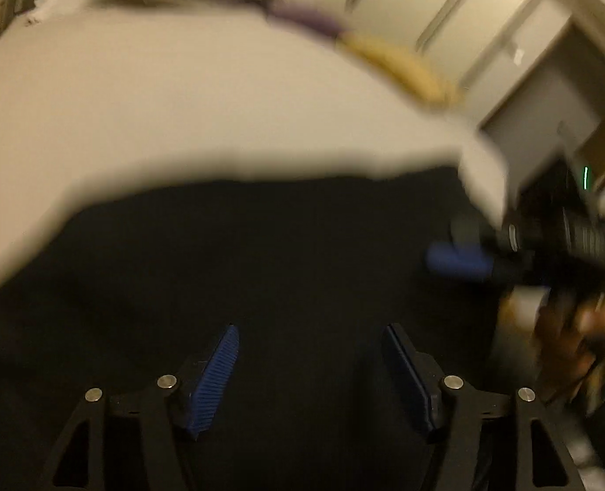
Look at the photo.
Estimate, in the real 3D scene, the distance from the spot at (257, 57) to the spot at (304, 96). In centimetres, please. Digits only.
19.4

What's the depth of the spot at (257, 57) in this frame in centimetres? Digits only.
49.7

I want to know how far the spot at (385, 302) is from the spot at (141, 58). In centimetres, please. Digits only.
54.9

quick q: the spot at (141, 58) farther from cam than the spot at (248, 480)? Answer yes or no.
Yes.

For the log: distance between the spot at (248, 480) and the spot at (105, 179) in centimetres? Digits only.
25.6

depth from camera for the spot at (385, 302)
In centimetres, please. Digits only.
20.8

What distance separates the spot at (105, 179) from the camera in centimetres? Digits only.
18.9

